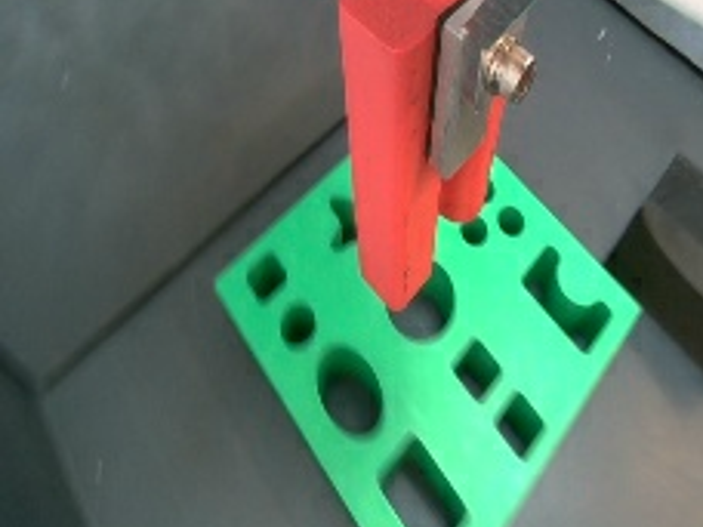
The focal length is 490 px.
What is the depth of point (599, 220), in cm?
45.1
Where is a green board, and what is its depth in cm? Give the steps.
Location: (433, 429)
Opposite edges: (317, 455), (565, 228)
Apparent size = √((565 − 317)² + (455 − 228)²) = 336 px
True size ≈ 23.0 cm
Distance = focal length × true size / apparent size = 490 × 23.0 / 336 = 33.5 cm
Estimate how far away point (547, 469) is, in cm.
36.0
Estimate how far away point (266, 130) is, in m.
0.45
